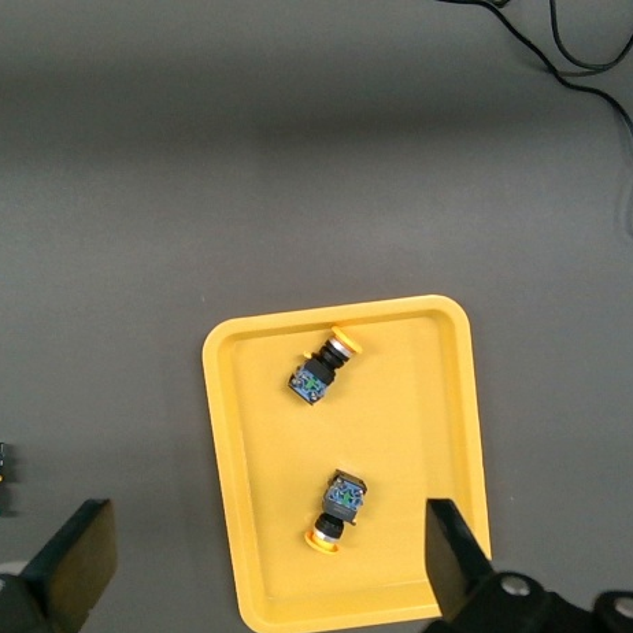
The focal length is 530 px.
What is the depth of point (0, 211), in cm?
54.0
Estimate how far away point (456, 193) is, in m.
0.54
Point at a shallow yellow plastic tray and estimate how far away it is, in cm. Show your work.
Position in the image: (395, 424)
Edges: (331, 306), (371, 623)
Span in pixels = √((371 − 331)² + (623 − 306)²) = 320 px
True span ≈ 33.3 cm
Distance from the camera = focal length × true span / span in pixels = 530 × 33.3 / 320 = 55.2 cm
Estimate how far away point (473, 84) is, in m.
0.53
